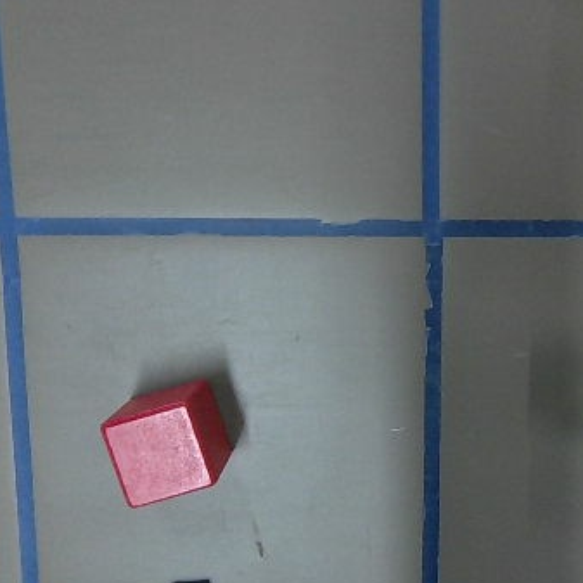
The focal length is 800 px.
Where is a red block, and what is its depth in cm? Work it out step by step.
Pixel: (168, 442)
Opposite edges: (112, 460), (223, 426)
Apparent size = sqrt((223 - 112)^2 + (460 - 426)^2) = 116 px
Physical size: about 6.4 cm
Depth = focal length * physical size / apparent size = 800 * 6.4 / 116 = 44.1 cm
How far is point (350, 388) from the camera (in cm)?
47.0
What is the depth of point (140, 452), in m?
0.416
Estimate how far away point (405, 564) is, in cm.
48.8
